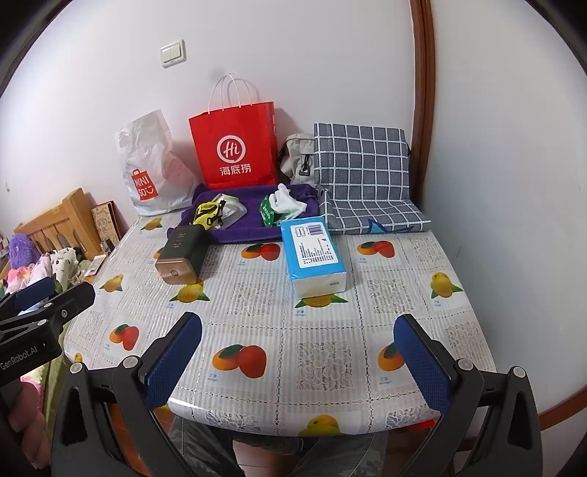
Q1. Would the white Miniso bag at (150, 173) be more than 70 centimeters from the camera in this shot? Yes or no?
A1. No

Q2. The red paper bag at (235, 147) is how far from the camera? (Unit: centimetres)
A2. Around 57.2 centimeters

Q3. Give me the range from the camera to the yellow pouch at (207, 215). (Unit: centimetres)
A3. Around 51.4 centimeters

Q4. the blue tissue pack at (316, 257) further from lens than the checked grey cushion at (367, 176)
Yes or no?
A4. No

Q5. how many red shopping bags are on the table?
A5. There is one red shopping bag.

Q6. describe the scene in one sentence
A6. A table with a fruit-print cover stands against a white wall, holding shopping bags, a blue and white box, a dark box and a checked cushion, with black gripper parts in the foreground.

